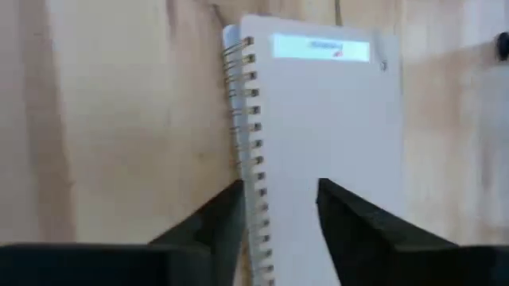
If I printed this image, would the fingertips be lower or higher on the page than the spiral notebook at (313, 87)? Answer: The fingertips are lower in the image.
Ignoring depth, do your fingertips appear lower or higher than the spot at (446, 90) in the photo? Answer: In the photo, the fingertips appear lower than the spot at (446, 90).
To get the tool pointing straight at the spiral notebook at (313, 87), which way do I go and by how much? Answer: Approximately 1.0in to the right and 1.3in up.
